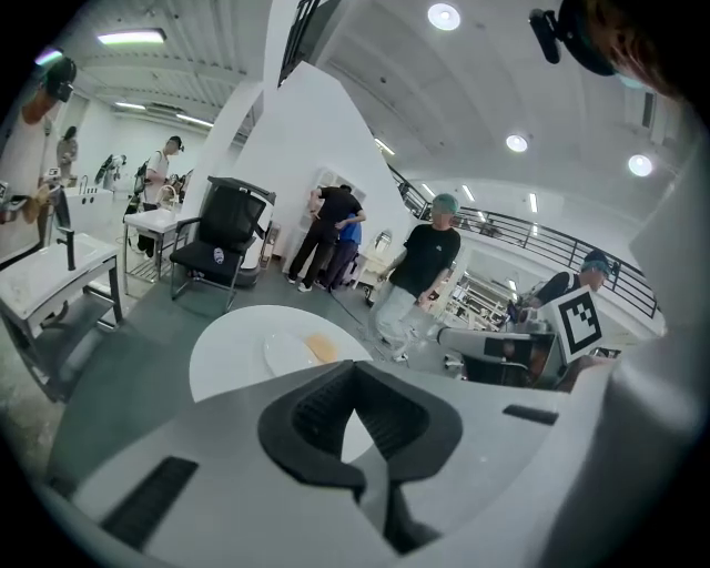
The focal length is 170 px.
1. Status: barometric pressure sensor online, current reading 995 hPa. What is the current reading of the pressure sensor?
995 hPa
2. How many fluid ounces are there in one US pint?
16 US fluid ounces
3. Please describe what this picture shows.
A fisheye view past dark gripper jaws shows a round white table, a black chair and several people in a bright, white-walled indoor space.
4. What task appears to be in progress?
People wearing headgear appear to be working with hand-held devices at tables, though the exact task is unclear.
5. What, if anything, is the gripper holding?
Nothing visible
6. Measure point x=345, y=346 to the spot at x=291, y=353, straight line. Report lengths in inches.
7.8 in
